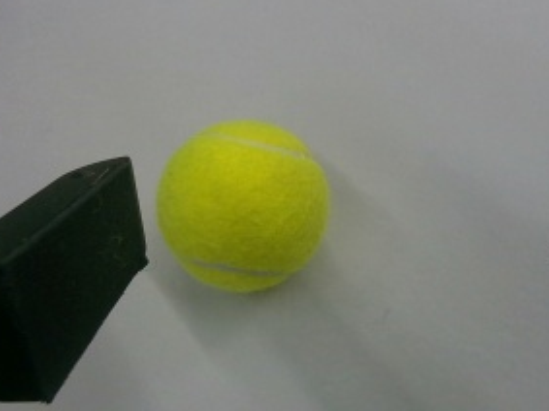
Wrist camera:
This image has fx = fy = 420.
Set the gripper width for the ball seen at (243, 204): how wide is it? 6.0 centimeters
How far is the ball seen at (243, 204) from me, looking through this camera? 13.6 centimeters
